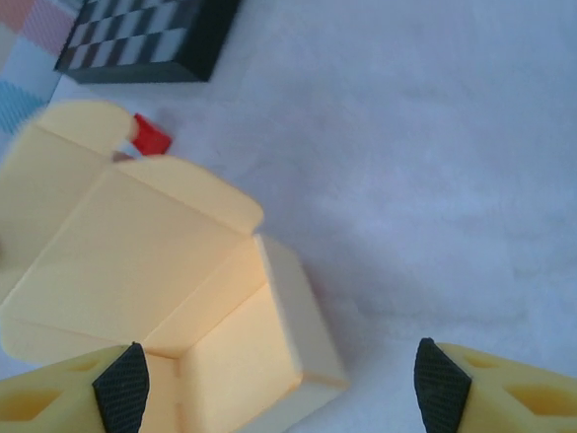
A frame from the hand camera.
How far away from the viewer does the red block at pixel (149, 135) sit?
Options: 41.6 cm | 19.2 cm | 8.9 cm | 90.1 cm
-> 41.6 cm
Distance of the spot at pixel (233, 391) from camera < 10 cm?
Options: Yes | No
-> No
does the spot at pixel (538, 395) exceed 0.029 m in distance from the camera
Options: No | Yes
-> Yes
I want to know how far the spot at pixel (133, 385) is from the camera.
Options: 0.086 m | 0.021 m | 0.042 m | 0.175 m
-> 0.086 m
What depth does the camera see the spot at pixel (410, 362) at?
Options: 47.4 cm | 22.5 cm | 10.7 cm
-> 22.5 cm
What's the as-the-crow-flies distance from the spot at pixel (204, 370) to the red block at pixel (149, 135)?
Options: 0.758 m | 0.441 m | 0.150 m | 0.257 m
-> 0.257 m
